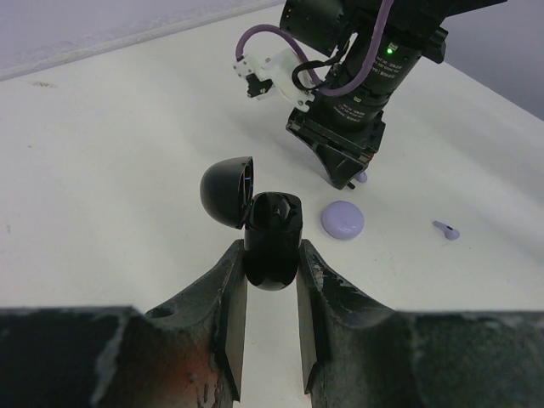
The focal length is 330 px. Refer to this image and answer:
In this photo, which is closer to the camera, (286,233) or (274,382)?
(286,233)

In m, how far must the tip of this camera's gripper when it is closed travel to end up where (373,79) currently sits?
0.21

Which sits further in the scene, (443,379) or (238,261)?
(238,261)

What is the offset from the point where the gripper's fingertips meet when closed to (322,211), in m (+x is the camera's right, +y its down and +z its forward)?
(0.058, -0.009, 0.262)

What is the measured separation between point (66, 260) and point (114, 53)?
1.215ft

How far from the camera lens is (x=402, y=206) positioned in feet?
1.42

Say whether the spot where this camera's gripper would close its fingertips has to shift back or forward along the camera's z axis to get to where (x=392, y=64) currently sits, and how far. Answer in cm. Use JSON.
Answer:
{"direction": "forward", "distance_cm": 12.7}

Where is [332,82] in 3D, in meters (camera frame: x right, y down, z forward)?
(0.053, -0.116, 0.317)

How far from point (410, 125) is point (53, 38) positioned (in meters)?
0.56

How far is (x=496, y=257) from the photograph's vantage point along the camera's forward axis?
40.4 cm

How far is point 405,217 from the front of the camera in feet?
1.39

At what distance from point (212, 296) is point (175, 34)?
2.066 feet

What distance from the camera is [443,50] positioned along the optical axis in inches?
11.03

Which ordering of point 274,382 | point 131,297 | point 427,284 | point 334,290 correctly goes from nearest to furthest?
point 334,290
point 274,382
point 131,297
point 427,284

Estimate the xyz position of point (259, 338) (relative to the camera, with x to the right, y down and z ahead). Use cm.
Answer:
(-1.7, 12.9, 31.4)

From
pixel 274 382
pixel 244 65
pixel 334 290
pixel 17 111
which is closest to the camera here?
pixel 334 290

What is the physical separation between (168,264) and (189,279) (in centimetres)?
2.7

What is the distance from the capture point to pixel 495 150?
0.52 m

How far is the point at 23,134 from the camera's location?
41.9 cm

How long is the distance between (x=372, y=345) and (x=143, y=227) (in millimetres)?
359

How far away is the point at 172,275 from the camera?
338 millimetres

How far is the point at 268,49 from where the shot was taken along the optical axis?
1.987ft

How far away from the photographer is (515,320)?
34 millimetres

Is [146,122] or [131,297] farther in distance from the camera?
[146,122]

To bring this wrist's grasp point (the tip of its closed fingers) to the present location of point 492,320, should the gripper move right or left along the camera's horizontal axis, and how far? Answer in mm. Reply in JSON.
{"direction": "right", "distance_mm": 25}

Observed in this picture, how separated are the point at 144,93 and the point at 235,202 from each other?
45.3 cm

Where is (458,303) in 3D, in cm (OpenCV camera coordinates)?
(19.9, 11.1, 36.1)
